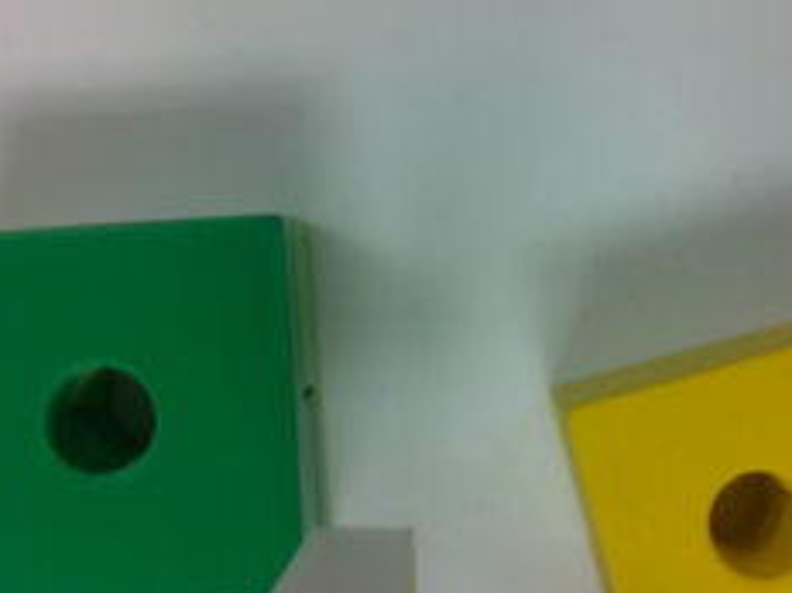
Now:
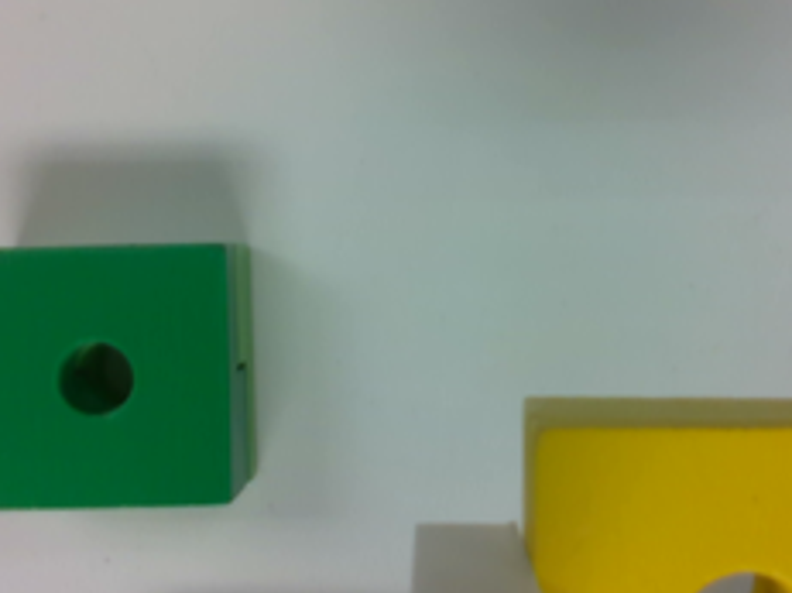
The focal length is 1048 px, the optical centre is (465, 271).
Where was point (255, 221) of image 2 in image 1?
[315, 187]
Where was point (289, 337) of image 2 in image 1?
[369, 348]
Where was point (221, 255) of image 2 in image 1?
[276, 231]
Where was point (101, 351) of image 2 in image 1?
[107, 379]
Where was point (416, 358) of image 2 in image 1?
[548, 370]
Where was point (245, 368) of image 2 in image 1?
[313, 394]
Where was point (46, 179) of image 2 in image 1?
[21, 140]
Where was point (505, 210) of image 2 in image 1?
[666, 158]
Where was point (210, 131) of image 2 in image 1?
[248, 64]
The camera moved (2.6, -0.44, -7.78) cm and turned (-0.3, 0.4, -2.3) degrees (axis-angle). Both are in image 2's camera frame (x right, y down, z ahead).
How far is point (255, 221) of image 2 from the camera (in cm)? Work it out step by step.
Same point in image 1: (315, 187)
Lens distortion: small
Corrected for the turn = (315, 187) rotated by (0.3, -0.4, 2.3) degrees = (311, 175)
Shift in x = 311 - 255 = 56 px
Pixels from centre = 311 - 465 = -154 px
Depth = (focal length · move right - pixels from centre · move ahead) / shift = (1048 · 2.6 - (-154) · (-7.78)) / 56 = (2724.8 - 1198.12) / 56 = 1526.68 / 56 = 27.3 cm
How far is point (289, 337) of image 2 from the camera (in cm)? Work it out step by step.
Same point in image 1: (369, 348)
Lens distortion: small
Corrected for the turn = (369, 348) rotated by (0.3, -0.4, 2.3) degrees = (359, 338)
Shift in x = 359 - 289 = 70 px
Pixels from centre = 359 - 465 = -106 px
Depth = (focal length · move right - pixels from centre · move ahead) / shift = (1048 · 2.6 - (-106) · (-7.78)) / 70 = (2724.8 - 824.68) / 70 = 1900.12 / 70 = 27.1 cm
